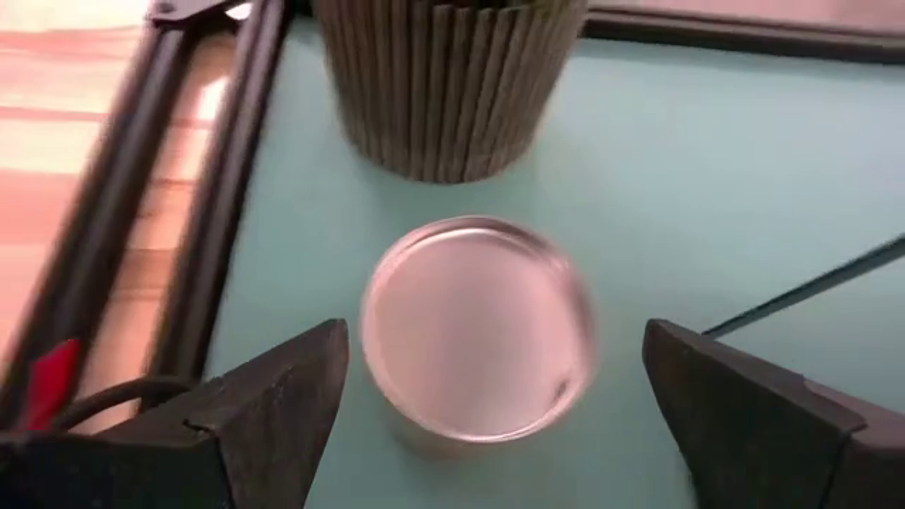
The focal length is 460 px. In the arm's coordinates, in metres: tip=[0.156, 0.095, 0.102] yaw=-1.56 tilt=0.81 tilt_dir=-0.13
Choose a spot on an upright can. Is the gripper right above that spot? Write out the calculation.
Upright can: at (474, 328)
Going straight down, the gripper lands at: (480, 361)
Offset right in the picture ≈ -0.002 m
Offset up in the picture ≈ 0.010 m
Picture right, in the arm's axes = (cos(yaw), sin(yaw)) = (cos(-1.56), sin(-1.56)) = (0.011, -1.000)
Picture up, in the arm's axes = (-sin(yaw), cos(yaw)) = (1.000, 0.011)
Move = offset right × picture right + offset up × picture up = -0.002 × (0.011, -1.000) + 0.010 × (1.000, 0.011) = (0.010, 0.002) m
New position = tip + move = (0.156, 0.095) + (0.010, 0.002) = (0.166, 0.097) m
Length of the move = √(0.010² + 0.002²) = 0.010 m
Lined up (within 0.02 m)? 0.010 < 0.02, so yes
